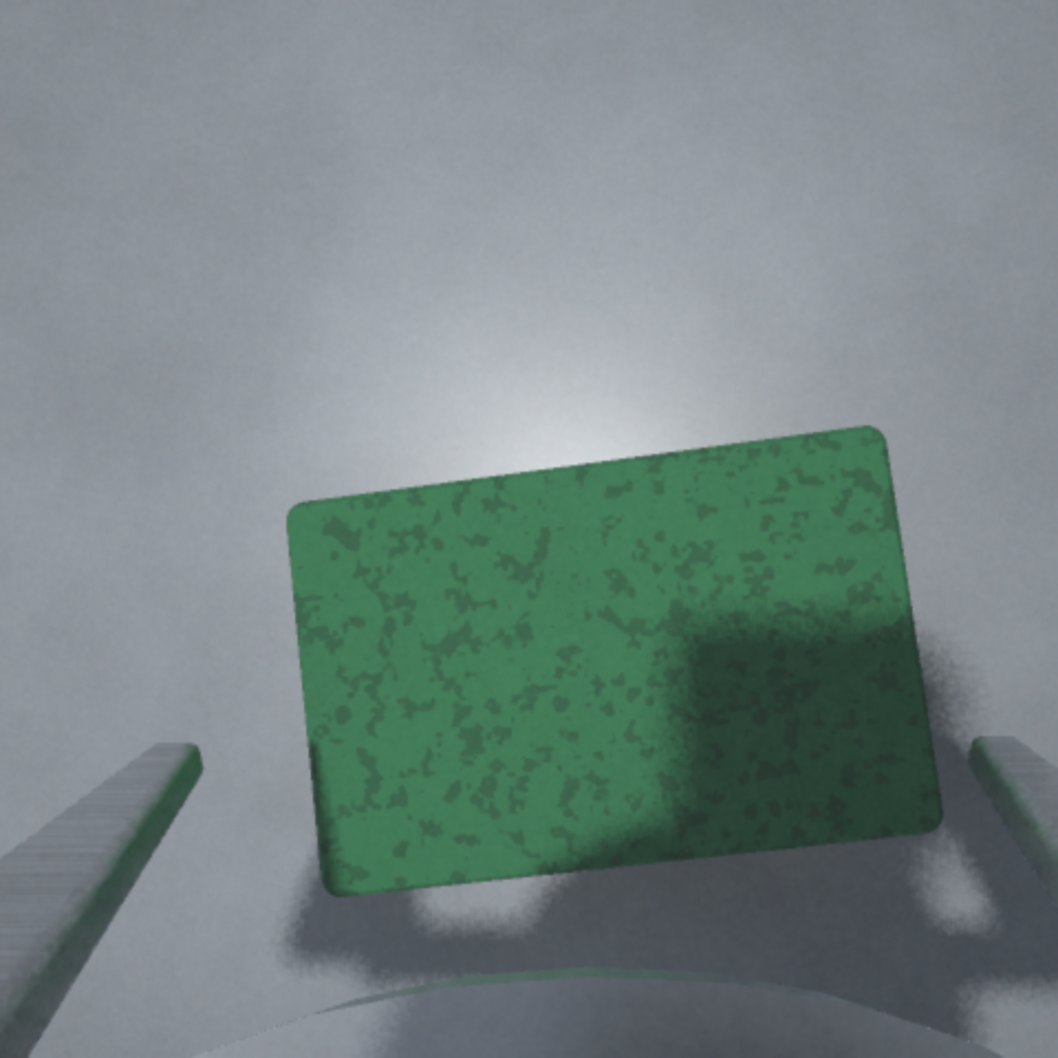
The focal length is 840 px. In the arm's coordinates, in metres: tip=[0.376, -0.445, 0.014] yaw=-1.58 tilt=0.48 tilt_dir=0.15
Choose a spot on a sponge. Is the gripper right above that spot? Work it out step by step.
Sponge: pixel (611, 664)
Going straight down, the gripper lands at: (603, 720)
Gap right in the image ≈ 0.002 m
Gap up in the image ≈ 0.010 m
Image right, in the arm's axes = (cos(yaw), sin(yaw)) = (cos(-1.58), sin(-1.58)) = (-0.009, -1.000)
Image up, in the arm's axes = (-sin(yaw), cos(yaw)) = (1.000, -0.009)
Move = gap right × image right + gap up × image up = 0.002 × (-0.009, -1.000) + 0.010 × (1.000, -0.009) = (0.010, -0.002) m
Target = tip + move = (0.376, -0.445) + (0.010, -0.002) = (0.386, -0.447) m
Distance to move = √(0.010² + (-0.002)²) = 0.010 m
Lined up (within 0.02 m)? 0.010 < 0.02, so yes
